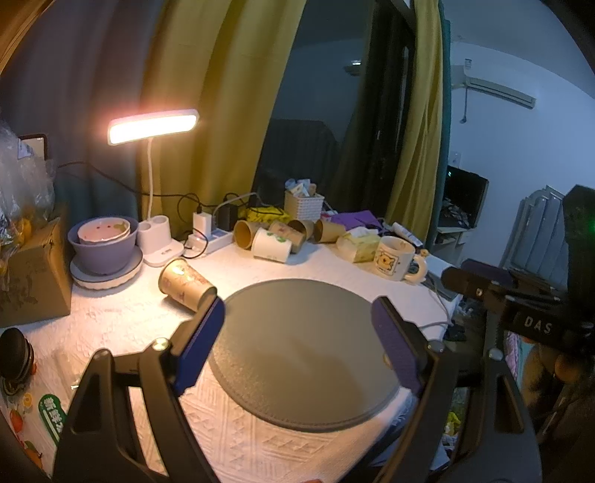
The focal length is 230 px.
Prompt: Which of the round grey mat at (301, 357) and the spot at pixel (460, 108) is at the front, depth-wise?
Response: the round grey mat at (301, 357)

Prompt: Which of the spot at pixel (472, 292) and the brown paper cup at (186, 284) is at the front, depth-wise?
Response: the spot at pixel (472, 292)

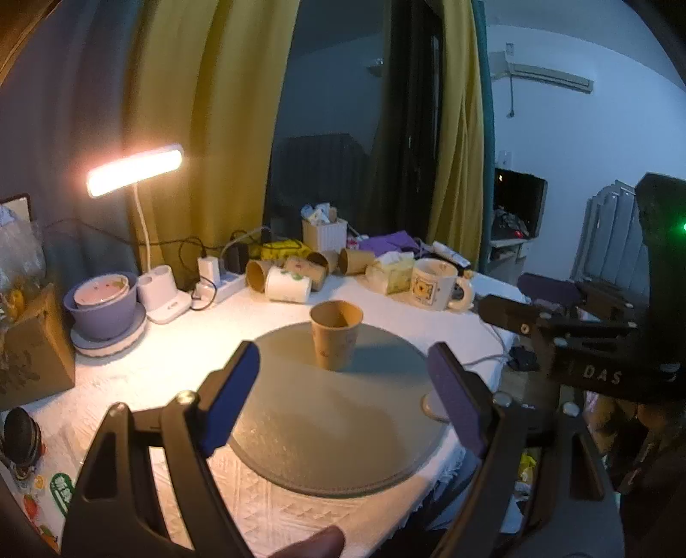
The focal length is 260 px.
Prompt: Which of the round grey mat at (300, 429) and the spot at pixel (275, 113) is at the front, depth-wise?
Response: the round grey mat at (300, 429)

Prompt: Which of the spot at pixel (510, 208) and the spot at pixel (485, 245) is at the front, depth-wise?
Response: the spot at pixel (485, 245)

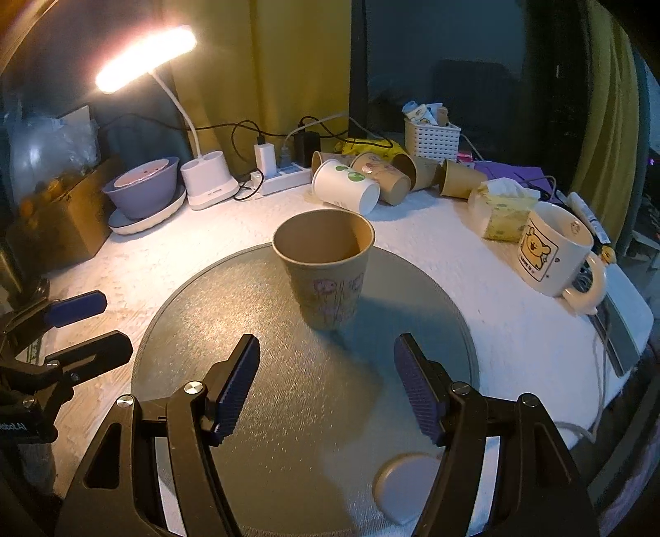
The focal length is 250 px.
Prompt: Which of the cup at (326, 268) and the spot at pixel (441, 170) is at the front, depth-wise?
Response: the cup at (326, 268)

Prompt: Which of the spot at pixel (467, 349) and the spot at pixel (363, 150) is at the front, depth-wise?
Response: the spot at pixel (467, 349)

